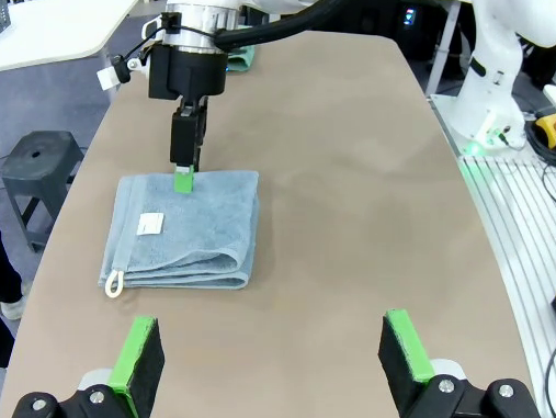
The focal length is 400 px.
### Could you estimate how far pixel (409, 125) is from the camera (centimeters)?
66.4 cm

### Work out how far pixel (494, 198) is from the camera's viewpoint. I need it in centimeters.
75.1 cm

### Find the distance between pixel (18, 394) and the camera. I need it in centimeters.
33.4 cm

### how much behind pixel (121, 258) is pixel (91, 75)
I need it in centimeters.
200.8 cm

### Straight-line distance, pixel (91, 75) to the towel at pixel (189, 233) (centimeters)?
249.9 cm

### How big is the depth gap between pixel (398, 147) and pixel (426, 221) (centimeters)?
9.9 cm

